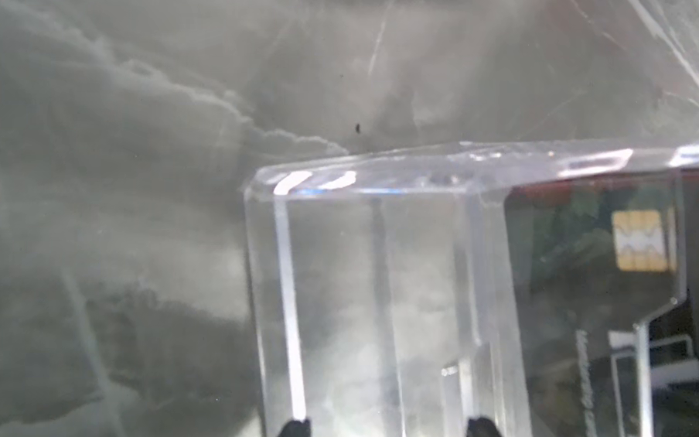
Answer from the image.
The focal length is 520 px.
Which is nearer to the camera, would you say: point column 100, row 89 or point column 632, row 62?
A) point column 632, row 62
B) point column 100, row 89
Answer:
B
Tell me the distance from the camera to point column 134, row 3.
A) 6.9 centimetres
B) 9.7 centimetres
Answer:
B
Does the camera see point column 428, row 368 at a greater distance than point column 683, row 387?
A) Yes
B) No
Answer:
A
Give me the range from the camera to point column 182, row 91.
A) 17.0 centimetres
B) 10.2 centimetres
C) 6.1 centimetres
Answer:
B
How far from the camera would you say point column 693, row 205 is?
A) 19.5 centimetres
B) 9.1 centimetres
C) 90.8 centimetres
D) 42.1 centimetres
Answer:
B
